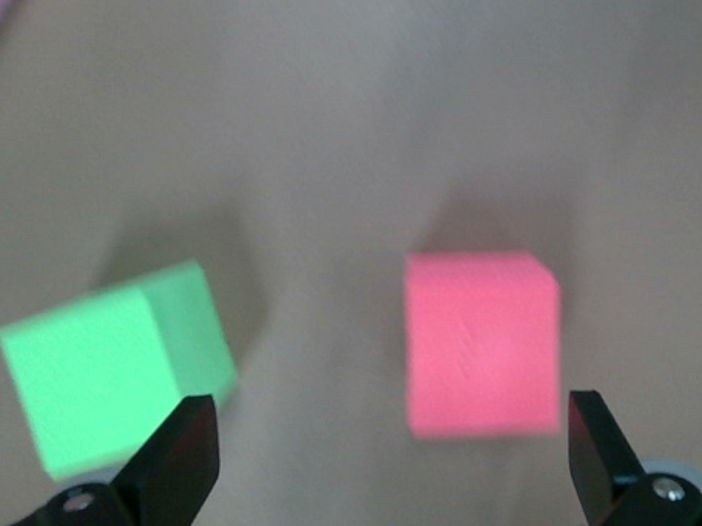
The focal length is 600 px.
Q: Give the horizontal offset in the image from the fingertips to the red block @ (482, 343).
A: Maybe 3.1 cm right.
Q: tcp to the red block @ (482, 343) along the approach axis, how far
A: 7.3 cm more.
